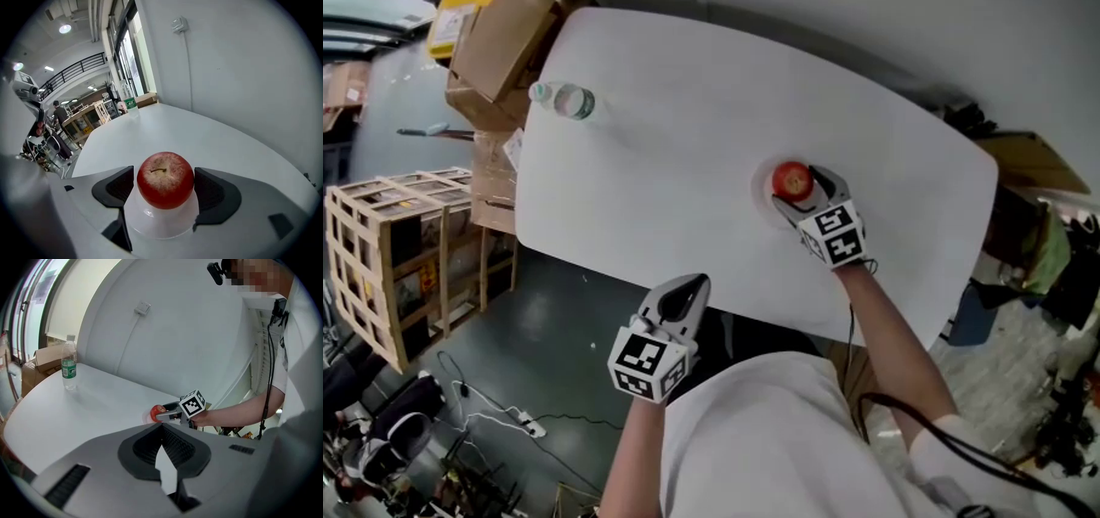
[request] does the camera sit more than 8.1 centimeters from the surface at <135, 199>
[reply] Yes
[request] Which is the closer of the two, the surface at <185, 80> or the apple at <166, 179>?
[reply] The apple at <166, 179>
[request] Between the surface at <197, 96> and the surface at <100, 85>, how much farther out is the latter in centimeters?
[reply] Around 285.3 centimeters
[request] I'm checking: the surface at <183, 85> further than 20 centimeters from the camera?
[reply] Yes
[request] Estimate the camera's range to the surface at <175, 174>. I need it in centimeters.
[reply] Around 7.3 centimeters
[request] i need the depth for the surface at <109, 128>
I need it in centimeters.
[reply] Around 42.2 centimeters
